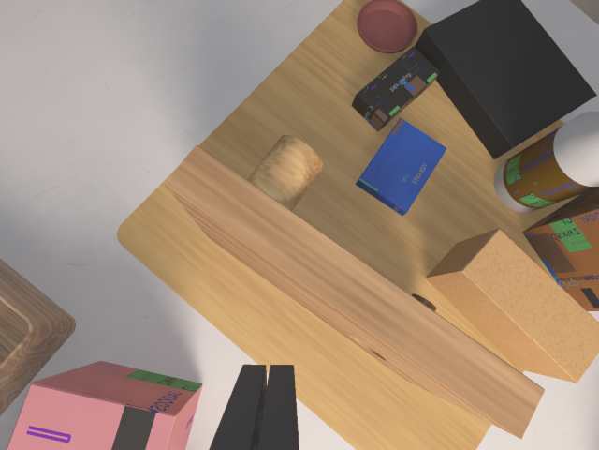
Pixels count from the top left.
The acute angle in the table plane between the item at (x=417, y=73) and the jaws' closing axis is 43°.
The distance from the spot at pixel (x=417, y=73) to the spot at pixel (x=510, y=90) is 0.087 m.
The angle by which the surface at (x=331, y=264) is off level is 0°.
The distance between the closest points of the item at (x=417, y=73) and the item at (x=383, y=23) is 0.006 m.
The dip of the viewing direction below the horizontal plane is 77°.
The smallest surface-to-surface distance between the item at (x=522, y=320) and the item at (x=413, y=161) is 0.052 m.
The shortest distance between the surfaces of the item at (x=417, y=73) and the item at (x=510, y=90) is 0.007 m.
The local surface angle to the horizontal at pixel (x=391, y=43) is 0°.
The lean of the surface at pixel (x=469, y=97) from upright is 1°.
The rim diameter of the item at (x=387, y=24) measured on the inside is 0.059 m.
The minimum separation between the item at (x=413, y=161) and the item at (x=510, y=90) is 0.042 m.
